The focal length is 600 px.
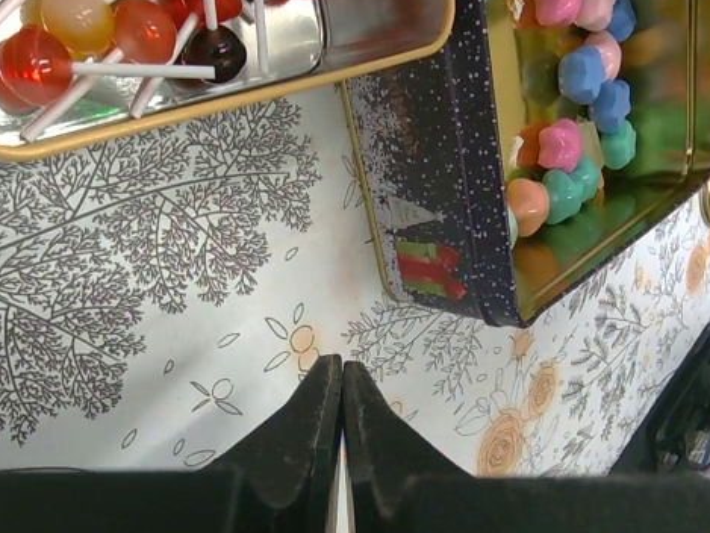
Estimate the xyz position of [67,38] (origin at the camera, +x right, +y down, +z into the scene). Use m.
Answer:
(-0.059, -0.047, 0.123)

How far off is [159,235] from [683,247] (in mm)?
391

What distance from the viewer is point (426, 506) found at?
32 mm

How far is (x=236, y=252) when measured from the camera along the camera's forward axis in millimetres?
171

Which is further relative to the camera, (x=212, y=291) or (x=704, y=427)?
(x=704, y=427)

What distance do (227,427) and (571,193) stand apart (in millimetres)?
175

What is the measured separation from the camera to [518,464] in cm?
30.0

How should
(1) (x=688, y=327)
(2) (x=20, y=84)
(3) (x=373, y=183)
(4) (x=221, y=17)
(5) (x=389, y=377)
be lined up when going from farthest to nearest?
(1) (x=688, y=327) → (5) (x=389, y=377) → (3) (x=373, y=183) → (4) (x=221, y=17) → (2) (x=20, y=84)

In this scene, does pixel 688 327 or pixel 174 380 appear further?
pixel 688 327

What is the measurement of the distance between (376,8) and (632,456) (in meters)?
0.37

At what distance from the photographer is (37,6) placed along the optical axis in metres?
0.13

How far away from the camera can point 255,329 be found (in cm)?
17.8

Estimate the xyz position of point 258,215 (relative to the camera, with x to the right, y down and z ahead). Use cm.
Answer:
(-2.8, -1.5, 17.5)

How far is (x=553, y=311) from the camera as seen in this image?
0.30 meters

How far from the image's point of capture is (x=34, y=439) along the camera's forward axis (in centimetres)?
13.8

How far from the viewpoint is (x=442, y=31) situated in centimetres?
14.5

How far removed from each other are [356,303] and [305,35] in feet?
0.28

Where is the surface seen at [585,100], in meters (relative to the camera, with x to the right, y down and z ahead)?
(0.100, -0.072, 0.263)

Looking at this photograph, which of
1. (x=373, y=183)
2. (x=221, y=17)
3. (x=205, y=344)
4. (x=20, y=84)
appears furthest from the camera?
(x=373, y=183)

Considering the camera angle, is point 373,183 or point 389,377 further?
point 389,377

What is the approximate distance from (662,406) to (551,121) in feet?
0.93

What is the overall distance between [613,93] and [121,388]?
0.24 m

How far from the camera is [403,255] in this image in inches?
7.86
